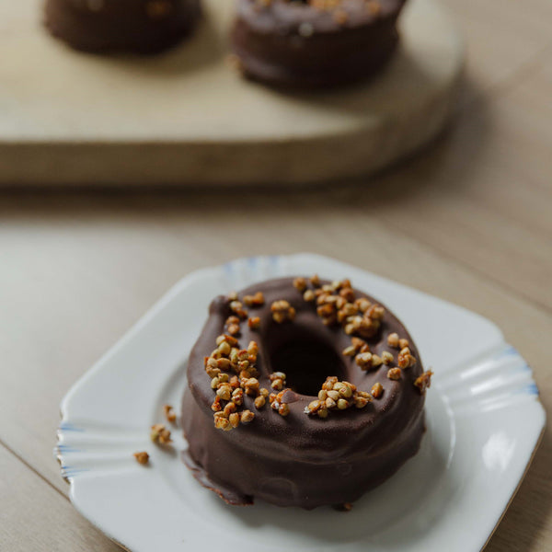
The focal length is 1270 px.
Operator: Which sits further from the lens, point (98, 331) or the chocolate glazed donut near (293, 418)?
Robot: point (98, 331)
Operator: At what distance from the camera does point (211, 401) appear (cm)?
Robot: 38.6 centimeters
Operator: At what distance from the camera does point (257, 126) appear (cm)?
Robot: 52.1 centimeters
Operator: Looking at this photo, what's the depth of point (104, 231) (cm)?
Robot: 51.1 centimeters
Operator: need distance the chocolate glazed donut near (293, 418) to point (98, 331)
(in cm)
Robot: 11.3 centimeters
